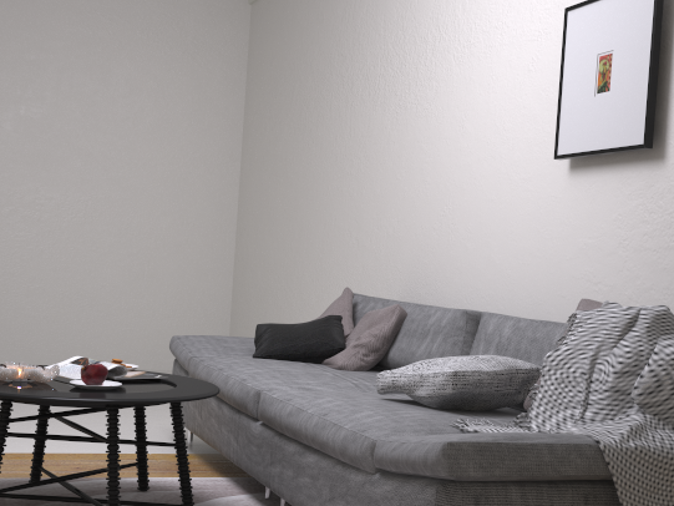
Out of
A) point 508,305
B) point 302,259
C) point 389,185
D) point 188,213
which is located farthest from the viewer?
point 188,213

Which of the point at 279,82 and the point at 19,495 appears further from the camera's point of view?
the point at 279,82

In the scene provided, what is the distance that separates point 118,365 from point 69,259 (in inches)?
186

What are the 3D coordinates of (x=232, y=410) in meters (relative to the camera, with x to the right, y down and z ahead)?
(-0.40, 0.61, 4.24)

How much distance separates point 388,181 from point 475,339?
6.24ft

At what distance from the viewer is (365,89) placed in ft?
20.8

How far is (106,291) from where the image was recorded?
27.7ft

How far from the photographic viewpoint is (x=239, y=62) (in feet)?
28.8

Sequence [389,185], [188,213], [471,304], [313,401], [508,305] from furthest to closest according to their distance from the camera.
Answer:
1. [188,213]
2. [389,185]
3. [471,304]
4. [508,305]
5. [313,401]

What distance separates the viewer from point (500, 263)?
15.4ft

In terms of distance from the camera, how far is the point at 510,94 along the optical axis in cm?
473

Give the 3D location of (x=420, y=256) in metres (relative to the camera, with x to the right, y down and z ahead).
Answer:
(0.41, 0.02, 5.47)

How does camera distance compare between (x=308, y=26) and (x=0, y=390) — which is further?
(x=308, y=26)

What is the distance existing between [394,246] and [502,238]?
3.81 feet

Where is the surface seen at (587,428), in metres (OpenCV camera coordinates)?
(0.65, 0.45, 2.85)

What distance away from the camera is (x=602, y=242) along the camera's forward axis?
4.00m

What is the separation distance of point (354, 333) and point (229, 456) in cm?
98

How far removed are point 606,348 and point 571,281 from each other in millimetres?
1119

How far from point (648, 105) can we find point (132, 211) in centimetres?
547

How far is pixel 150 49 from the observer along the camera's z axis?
853 centimetres

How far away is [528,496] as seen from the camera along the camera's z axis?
8.61ft

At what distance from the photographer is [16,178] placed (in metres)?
8.20

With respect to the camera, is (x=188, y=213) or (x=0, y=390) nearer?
(x=0, y=390)
